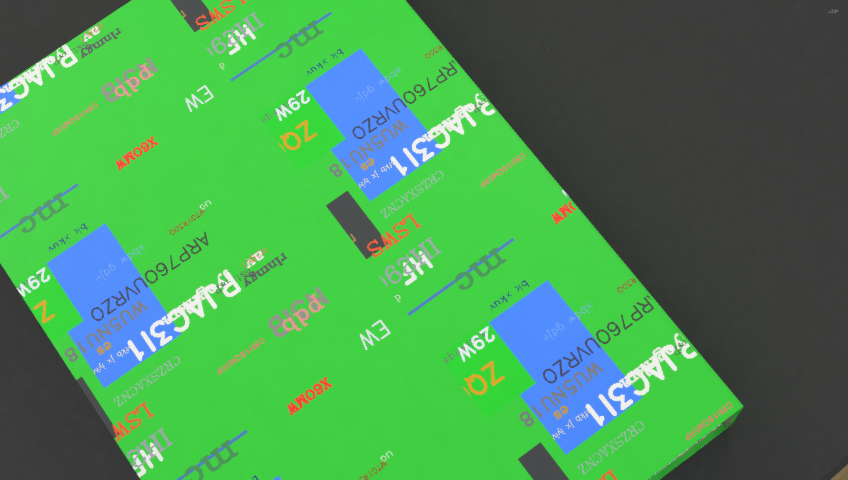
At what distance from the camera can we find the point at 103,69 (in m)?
0.45

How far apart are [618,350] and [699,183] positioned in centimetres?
7.6

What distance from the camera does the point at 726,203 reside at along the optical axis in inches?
17.83

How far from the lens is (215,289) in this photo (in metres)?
0.43

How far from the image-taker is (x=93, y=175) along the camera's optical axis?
44.2 cm

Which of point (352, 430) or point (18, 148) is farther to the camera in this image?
point (18, 148)

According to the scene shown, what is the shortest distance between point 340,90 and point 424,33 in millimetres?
33

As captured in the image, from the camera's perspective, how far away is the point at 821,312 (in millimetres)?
438

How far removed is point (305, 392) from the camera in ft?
1.36

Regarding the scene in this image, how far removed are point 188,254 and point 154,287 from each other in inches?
0.57

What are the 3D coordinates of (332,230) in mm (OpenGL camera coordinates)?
(-28, 3, -430)

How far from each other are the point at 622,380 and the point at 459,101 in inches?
4.07

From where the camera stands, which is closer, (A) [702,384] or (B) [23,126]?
(A) [702,384]

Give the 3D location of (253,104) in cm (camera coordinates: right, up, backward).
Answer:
(-5.5, 4.4, -44.6)

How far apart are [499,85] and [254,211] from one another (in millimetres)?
99

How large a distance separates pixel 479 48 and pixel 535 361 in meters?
0.12

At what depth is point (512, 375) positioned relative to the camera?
0.41 metres

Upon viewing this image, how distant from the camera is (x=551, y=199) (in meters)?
0.43

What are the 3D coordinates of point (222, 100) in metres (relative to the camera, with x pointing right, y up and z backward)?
(-0.065, 0.045, -0.447)

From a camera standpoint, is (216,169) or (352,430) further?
(216,169)

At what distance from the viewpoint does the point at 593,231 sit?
1.387 feet
